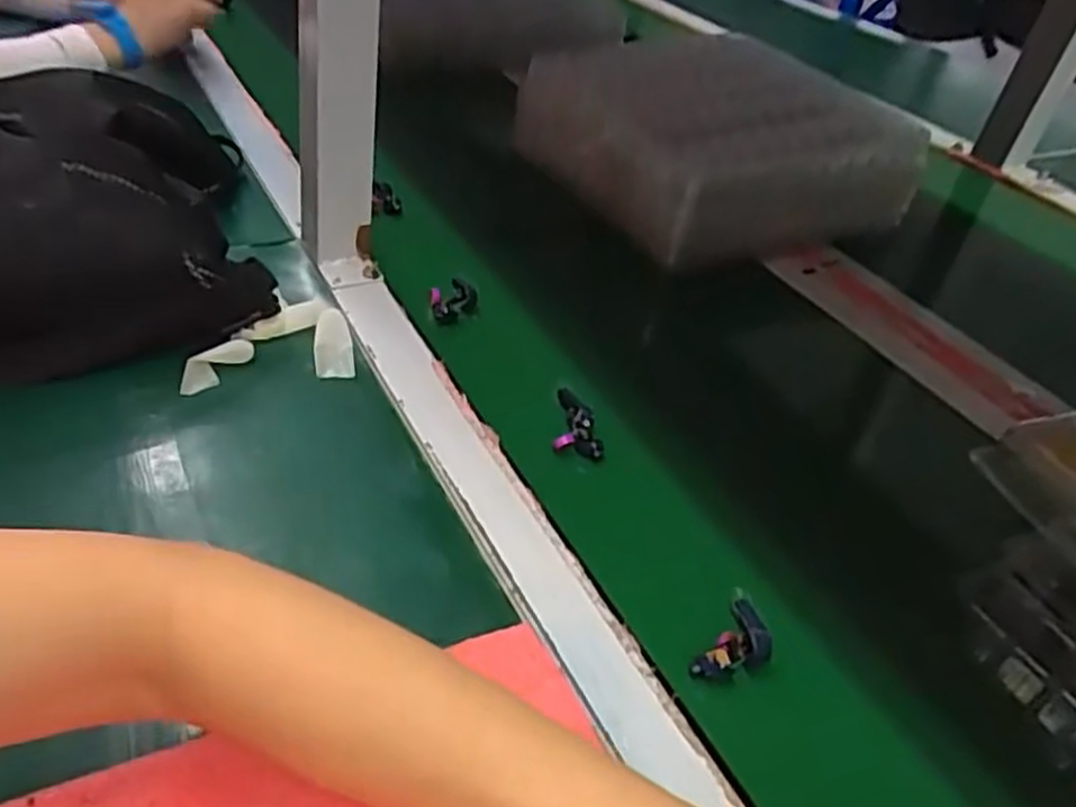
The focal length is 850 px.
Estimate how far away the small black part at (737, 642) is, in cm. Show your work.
Edge pixels: (746, 594), (691, 677)
Actual size ≈ 4.4 cm
Size in pixels = √((746 - 691)² + (677 - 594)²) = 100 px
Distance = focal length × actual size / size in pixels = 850 × 4.4 / 100 = 37.4 cm
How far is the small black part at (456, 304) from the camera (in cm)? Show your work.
Edge pixels: (429, 300), (478, 300)
Actual size ≈ 3.4 cm
Size in pixels = 478 - 429 = 49 px
Distance = focal length × actual size / size in pixels = 850 × 3.4 / 49 = 59.0 cm
